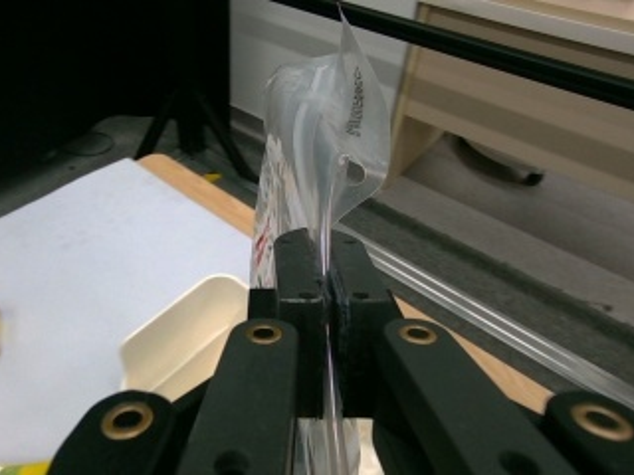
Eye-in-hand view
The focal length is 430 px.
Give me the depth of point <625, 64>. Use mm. Estimated at 1059 mm.
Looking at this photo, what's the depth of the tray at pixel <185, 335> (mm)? I'd estimate 420 mm.
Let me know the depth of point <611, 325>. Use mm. 1337 mm from the camera.
